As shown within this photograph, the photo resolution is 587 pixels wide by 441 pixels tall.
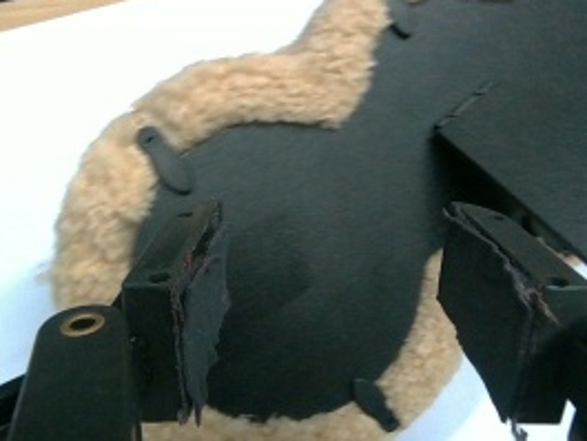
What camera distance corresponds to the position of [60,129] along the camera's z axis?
0.857ft

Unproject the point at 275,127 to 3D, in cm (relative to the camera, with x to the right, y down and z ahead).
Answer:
(-0.5, -2.8, 14.6)

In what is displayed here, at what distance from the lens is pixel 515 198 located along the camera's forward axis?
14.0 centimetres

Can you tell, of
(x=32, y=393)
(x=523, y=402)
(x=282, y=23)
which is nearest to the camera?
(x=32, y=393)

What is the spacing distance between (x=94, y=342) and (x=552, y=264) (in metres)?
0.072

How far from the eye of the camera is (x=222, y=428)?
136 mm

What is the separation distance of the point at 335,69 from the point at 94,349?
115mm

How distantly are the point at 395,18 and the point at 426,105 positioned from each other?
30 millimetres

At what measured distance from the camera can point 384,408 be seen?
0.488 feet

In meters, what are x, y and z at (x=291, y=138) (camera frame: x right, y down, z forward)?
(-0.001, -0.025, 0.147)

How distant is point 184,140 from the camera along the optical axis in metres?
0.140

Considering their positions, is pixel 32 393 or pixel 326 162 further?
pixel 326 162

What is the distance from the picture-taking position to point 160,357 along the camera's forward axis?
0.242 ft

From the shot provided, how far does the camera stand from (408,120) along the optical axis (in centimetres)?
15.7

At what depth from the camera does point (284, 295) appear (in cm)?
14.3

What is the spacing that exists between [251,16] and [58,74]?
0.159m

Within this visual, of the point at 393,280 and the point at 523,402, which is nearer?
the point at 523,402

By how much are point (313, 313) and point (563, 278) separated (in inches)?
3.19

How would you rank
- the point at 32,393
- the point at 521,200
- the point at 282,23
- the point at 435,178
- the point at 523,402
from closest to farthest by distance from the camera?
the point at 32,393
the point at 523,402
the point at 521,200
the point at 435,178
the point at 282,23

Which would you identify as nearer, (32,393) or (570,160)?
(32,393)

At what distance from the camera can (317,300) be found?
0.145m

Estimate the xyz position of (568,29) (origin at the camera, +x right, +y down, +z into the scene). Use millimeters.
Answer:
(102, -71, 179)
